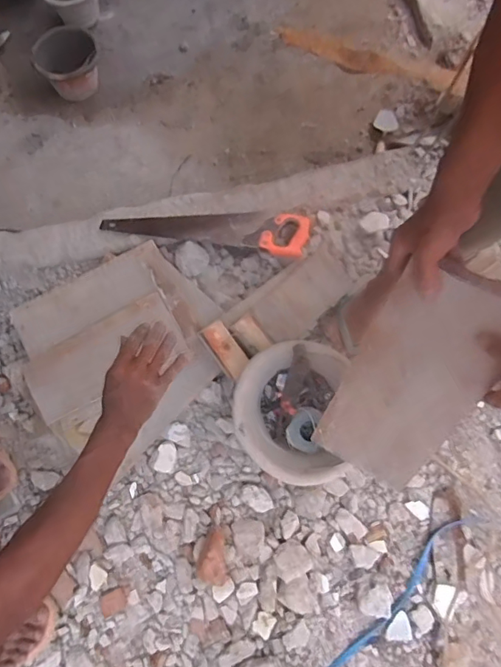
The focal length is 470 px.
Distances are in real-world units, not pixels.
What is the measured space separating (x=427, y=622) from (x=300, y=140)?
5.002ft

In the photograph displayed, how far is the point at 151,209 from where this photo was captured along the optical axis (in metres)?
1.143

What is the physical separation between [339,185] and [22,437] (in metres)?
0.949

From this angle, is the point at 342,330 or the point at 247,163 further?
the point at 247,163

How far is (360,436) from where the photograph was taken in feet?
2.348

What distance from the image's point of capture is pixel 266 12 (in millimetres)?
1935

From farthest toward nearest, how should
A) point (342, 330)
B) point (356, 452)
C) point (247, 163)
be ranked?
point (247, 163) → point (342, 330) → point (356, 452)

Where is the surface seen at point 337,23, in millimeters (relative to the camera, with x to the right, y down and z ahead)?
(344, -1262, 1857)

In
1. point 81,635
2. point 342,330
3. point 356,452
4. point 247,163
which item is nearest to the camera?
point 356,452

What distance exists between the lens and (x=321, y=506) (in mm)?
1039

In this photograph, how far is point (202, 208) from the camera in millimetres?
1159

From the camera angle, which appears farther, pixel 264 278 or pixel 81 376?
pixel 264 278

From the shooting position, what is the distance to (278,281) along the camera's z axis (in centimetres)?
109.5

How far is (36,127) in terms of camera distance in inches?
66.37

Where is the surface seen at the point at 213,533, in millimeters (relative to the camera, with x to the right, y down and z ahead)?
(-82, 400, 991)

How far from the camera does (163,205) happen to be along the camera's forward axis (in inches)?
45.42

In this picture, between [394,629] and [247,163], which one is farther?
[247,163]

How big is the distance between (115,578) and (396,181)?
1086mm

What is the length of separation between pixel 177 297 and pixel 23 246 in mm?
394

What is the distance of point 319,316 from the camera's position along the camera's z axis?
1.124m

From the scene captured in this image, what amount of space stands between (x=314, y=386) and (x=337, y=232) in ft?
1.307

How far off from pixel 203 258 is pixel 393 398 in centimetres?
60.6

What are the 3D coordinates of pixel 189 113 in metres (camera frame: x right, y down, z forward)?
(-0.246, -0.869, 1.775)
